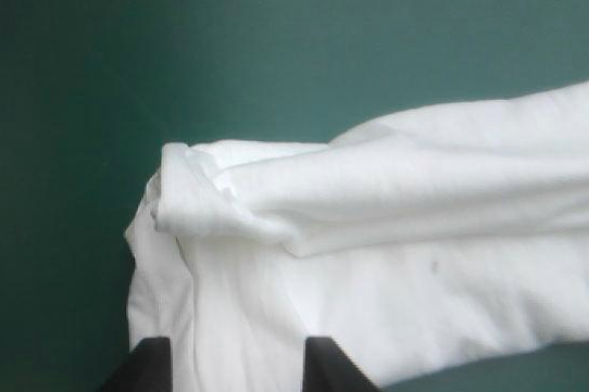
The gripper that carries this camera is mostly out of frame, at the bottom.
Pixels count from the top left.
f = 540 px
The photo places the cloth at x=421, y=239 at a depth of 10 inches.
To reach the cloth at x=421, y=239, the hand has to go right.
